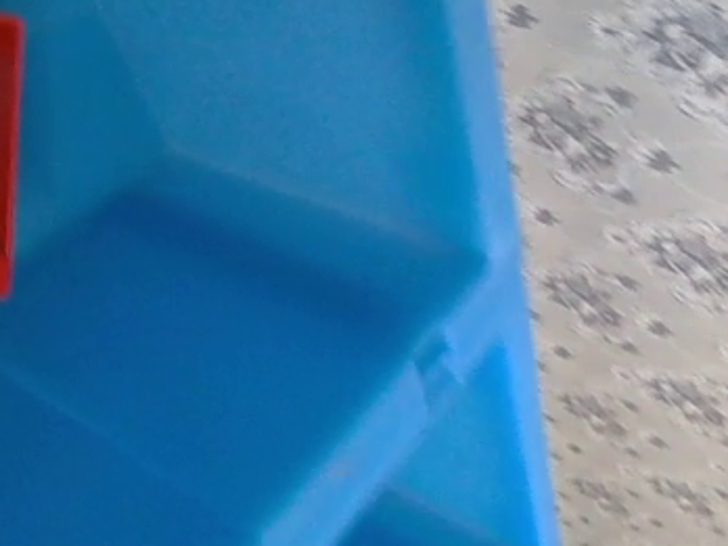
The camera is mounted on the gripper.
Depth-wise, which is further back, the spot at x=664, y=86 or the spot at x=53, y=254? the spot at x=664, y=86
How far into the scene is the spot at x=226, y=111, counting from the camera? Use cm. 20.7 centimetres
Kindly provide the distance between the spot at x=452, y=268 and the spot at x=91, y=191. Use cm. 10.4 centimetres
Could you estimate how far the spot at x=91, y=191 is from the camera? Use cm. 22.9 centimetres
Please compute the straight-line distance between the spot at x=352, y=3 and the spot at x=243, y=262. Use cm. 7.1 centimetres
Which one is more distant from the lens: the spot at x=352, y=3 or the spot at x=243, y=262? the spot at x=243, y=262
